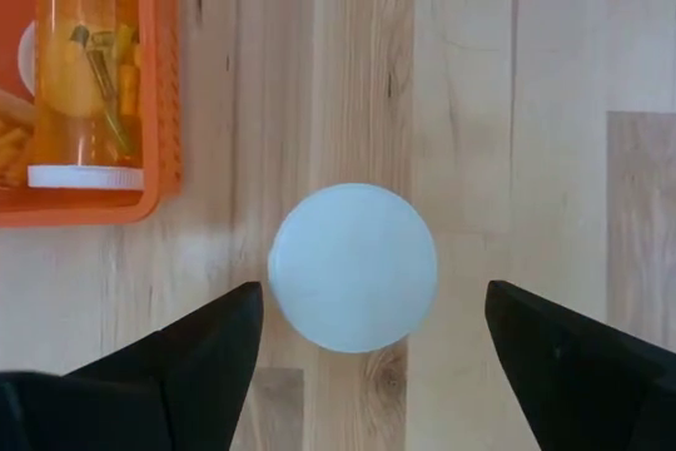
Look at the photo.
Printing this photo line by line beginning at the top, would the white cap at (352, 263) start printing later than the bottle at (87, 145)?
Yes.
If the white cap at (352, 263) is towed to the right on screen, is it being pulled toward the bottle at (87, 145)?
No.
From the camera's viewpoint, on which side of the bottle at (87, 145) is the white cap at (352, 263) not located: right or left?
Left.
